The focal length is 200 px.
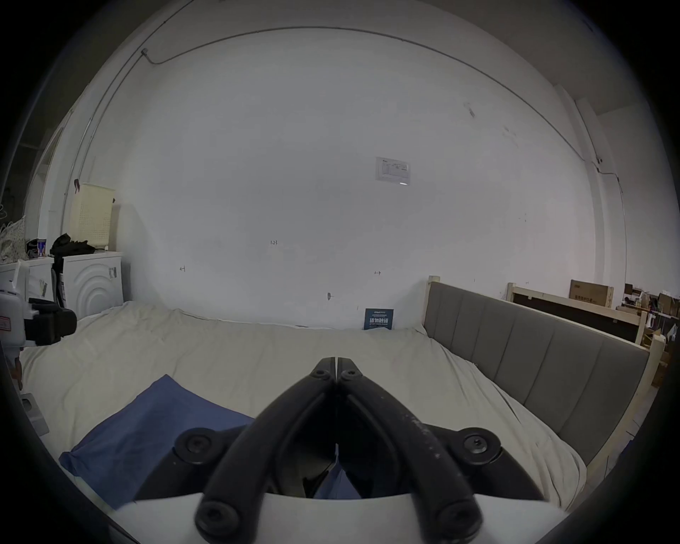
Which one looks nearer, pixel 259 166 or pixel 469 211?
pixel 259 166

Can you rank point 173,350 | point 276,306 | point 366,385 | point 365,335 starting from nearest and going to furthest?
point 366,385 → point 173,350 → point 365,335 → point 276,306

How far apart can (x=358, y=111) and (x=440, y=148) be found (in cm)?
61.9

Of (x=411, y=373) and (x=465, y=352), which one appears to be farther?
(x=465, y=352)

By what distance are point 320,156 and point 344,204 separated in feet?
1.117

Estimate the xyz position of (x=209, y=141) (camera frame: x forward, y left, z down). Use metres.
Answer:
(0.986, 0.893, -0.898)

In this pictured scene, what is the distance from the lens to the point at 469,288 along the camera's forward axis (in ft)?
4.050

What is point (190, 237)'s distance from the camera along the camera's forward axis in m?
1.046

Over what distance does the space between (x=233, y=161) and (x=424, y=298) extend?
58.70 inches

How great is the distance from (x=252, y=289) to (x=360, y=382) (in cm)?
115.8

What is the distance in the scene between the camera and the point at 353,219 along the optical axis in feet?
3.701

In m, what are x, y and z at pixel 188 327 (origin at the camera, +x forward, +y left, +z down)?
(0.811, 0.773, 0.278)

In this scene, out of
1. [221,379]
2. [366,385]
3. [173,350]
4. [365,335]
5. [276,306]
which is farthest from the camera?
[276,306]

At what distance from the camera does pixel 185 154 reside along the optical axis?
976 mm

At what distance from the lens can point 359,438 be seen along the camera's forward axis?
67 millimetres

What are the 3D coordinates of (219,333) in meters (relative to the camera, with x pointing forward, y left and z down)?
(0.829, 0.583, 0.295)

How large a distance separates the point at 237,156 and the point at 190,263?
2.443 feet

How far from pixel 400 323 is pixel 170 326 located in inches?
51.91

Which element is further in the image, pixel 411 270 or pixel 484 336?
pixel 411 270

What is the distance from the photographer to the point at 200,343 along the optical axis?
0.687m

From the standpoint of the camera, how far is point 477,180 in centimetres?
117.0

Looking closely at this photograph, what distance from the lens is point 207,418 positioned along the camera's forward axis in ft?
1.087

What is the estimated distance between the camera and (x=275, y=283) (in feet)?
3.673
